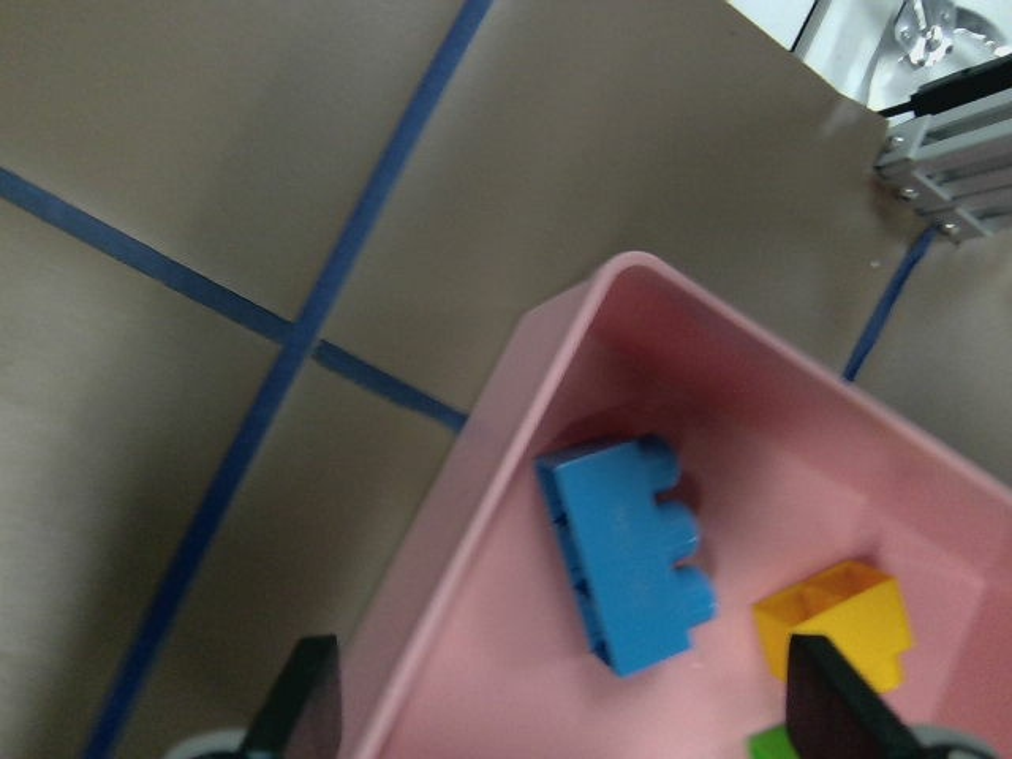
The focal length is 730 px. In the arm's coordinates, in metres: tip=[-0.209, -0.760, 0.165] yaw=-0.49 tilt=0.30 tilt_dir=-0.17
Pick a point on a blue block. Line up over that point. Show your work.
Blue block: at (623, 541)
Spot straight below the gripper: (434, 510)
Gap right in the image ~ 0.074 m
Gap up in the image ~ -0.013 m
Image right, in the arm's axes = (cos(yaw), sin(yaw)) = (cos(-0.49), sin(-0.49)) = (0.882, -0.471)
Image up, in the arm's axes = (-sin(yaw), cos(yaw)) = (0.471, 0.882)
Move = gap right * image right + gap up * image up = 0.074 * (0.882, -0.471) + (-0.013) * (0.471, 0.882) = (0.059, -0.046) m
Target = tip + move = (-0.209, -0.760) + (0.059, -0.046) = (-0.150, -0.806) m
Length of the move = sqrt(0.059**2 + (-0.046)**2) = 0.075 m
Already lined up (within 0.02 m)? 0.075 >= 0.02, so no
